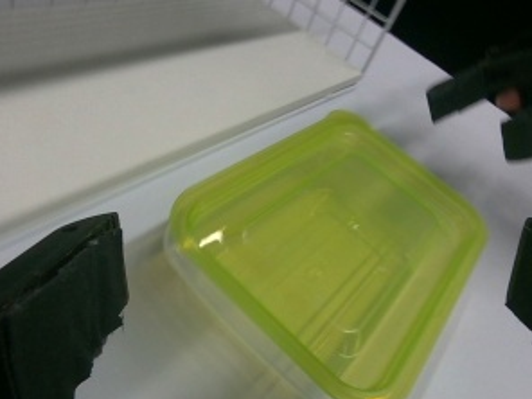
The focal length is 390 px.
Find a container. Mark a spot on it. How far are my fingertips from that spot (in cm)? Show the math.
Where the fingertips would meet: at (313, 241), depth: about 11.4 cm
Container: at (326, 239), depth: about 23.7 cm
Forward = object depth - fingertip depth = 23.7 - 11.4 = 12.3 cm
Right of the fingertips: about 1.8 cm
Down from the fingertips: about 0.7 cm
Straight-line distance = sqrt(forward^2 + right^2 + down^2) = sqrt(12.3^2 + 1.8^2 + 0.7^2) = 12.5 cm
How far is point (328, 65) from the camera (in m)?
0.354
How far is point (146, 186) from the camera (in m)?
0.215
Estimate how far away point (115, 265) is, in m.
0.082
